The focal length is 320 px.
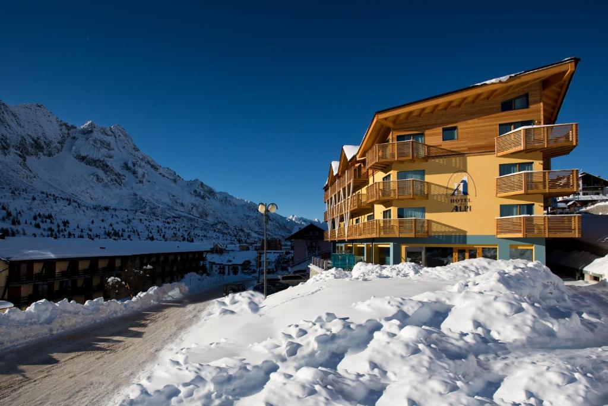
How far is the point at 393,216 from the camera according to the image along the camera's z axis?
22422 mm

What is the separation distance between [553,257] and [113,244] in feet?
171

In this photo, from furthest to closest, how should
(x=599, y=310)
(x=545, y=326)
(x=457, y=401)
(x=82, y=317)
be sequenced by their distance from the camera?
(x=82, y=317), (x=599, y=310), (x=545, y=326), (x=457, y=401)

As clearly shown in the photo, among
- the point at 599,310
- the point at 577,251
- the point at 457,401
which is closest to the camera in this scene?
the point at 457,401

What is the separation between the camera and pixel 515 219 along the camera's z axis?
62.8ft

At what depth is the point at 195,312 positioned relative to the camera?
2041cm

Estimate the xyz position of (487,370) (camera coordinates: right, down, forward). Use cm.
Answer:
(331, 303, 578)

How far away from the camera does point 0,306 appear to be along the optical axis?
1552 cm

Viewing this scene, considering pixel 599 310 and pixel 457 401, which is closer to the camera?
pixel 457 401

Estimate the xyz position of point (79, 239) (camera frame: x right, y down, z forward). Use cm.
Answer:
(-3209, 527, 4581)

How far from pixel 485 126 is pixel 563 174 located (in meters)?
5.21

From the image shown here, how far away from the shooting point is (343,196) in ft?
116

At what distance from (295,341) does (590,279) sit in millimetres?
19258

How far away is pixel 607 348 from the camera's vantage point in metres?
7.00

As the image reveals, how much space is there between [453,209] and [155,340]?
18683 mm

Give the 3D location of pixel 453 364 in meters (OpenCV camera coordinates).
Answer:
(2.68, 2.89, 5.72)

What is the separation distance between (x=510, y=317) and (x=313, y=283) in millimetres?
7973

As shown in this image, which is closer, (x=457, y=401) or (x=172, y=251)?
(x=457, y=401)

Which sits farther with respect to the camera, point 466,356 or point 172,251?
point 172,251

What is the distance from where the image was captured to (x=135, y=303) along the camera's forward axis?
72.8 feet

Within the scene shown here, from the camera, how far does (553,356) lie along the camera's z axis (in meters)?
6.27

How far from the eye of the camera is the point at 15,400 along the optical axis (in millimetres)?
7922

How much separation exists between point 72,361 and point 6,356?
2935 mm
